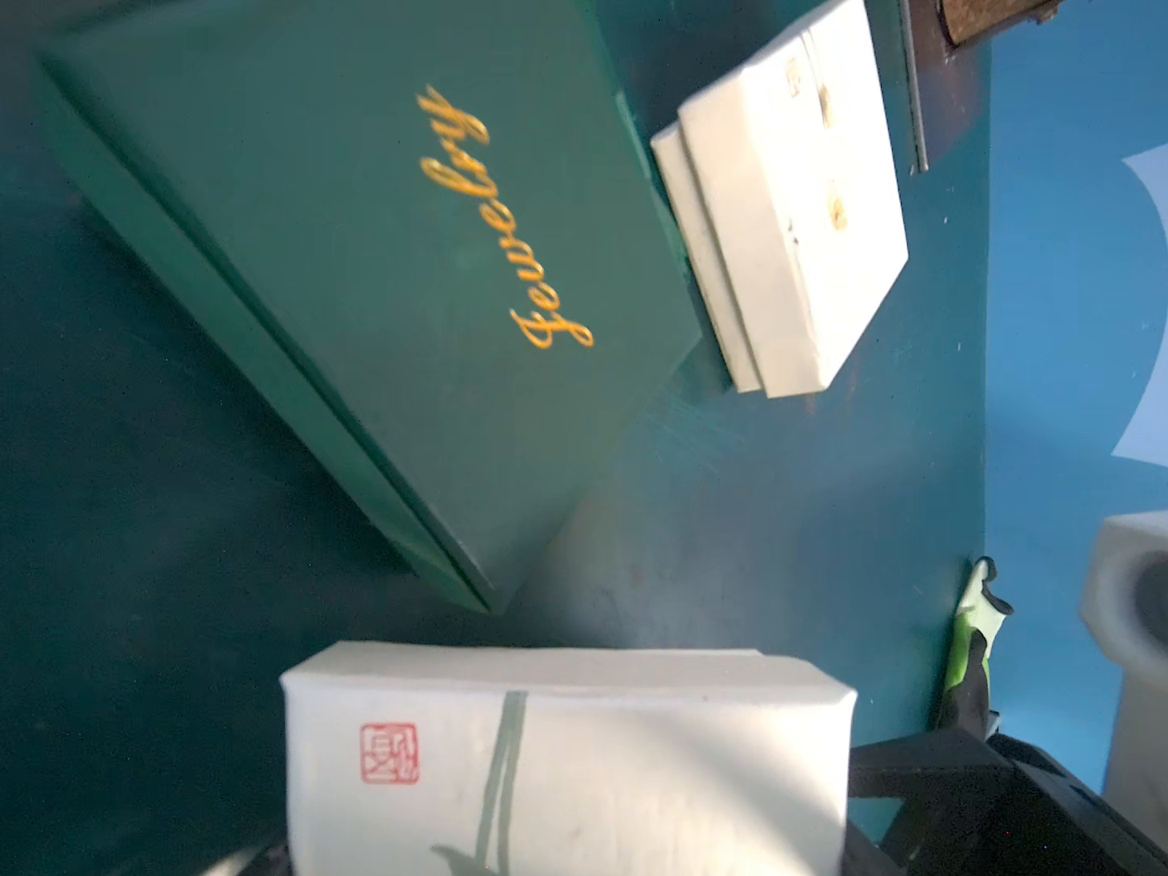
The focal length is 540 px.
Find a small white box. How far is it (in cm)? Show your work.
Pixel: (595, 805)
Opposite edges: (289, 801), (845, 801)
Span in the image = 845 - 289 = 556 px
Real span: about 7.8 cm
Distance = focal length * real span / span in the image = 540 * 7.8 / 556 = 7.6 cm
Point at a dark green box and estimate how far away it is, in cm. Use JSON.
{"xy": [371, 178], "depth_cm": 7.4}
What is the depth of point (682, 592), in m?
0.185
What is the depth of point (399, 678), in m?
0.075
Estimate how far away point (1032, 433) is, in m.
0.441
